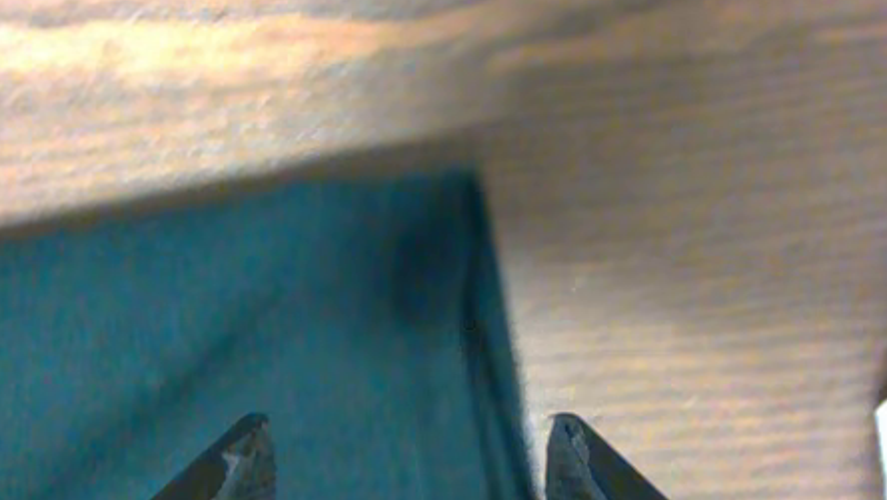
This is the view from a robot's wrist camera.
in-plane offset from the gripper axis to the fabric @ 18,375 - 11 centimetres to the left / 4 centimetres down
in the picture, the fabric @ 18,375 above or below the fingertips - above
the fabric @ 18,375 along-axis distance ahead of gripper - 7 centimetres
